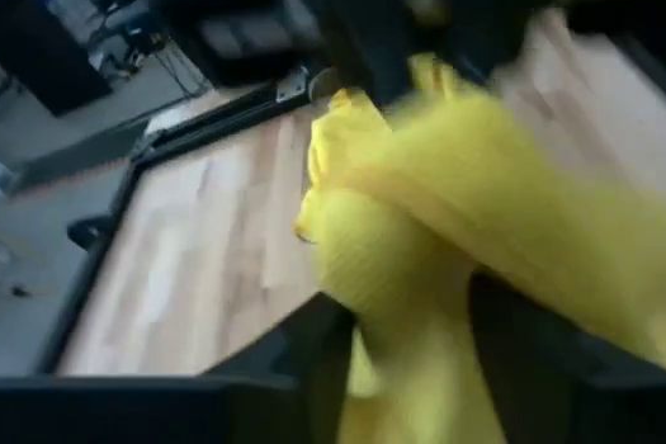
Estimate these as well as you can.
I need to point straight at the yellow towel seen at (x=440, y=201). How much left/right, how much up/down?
The sideways and vertical offset from the gripper's axis to the yellow towel is 4 millimetres right and 28 millimetres up.
